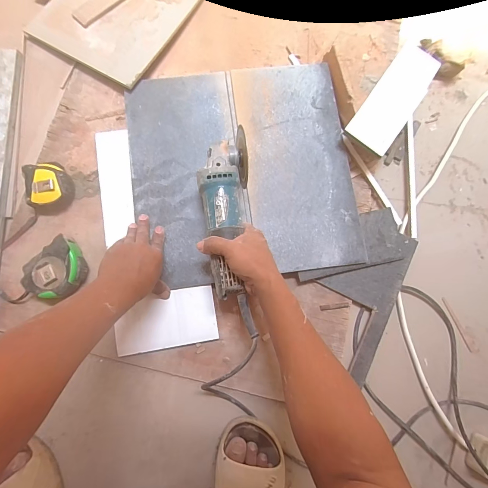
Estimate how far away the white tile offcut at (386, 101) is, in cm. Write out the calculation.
Edges: (427, 52), (362, 144)
Physical size ≈ 20.1 cm
Size in the image = √((427 - 362)² + (144 - 52)²) = 113 px
Focal length ≈ 290 px
Distance = focal length · physical size / size in the image = 290 · 20.1 / 113 = 51.6 cm
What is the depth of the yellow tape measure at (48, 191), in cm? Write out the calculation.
Edges: (25, 189), (75, 189)
Physical size ≈ 8.7 cm
Size in the image = 75 - 25 = 50 px
Distance = focal length · physical size / size in the image = 290 · 8.7 / 50 = 50.5 cm
